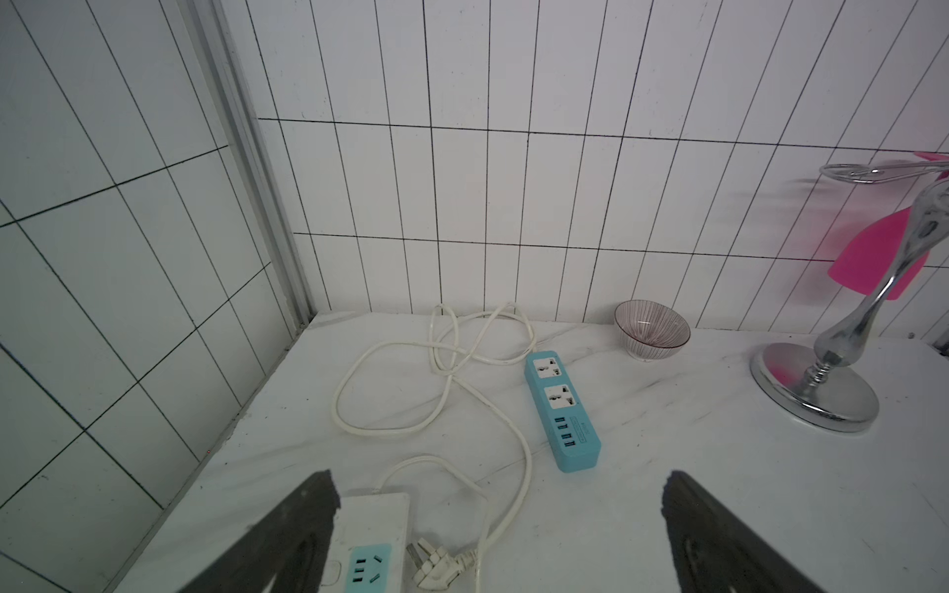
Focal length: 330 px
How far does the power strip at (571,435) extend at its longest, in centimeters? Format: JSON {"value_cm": 15.2}
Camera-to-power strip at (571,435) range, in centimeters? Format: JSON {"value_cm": 38.3}
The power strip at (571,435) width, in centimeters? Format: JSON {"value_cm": 5.4}
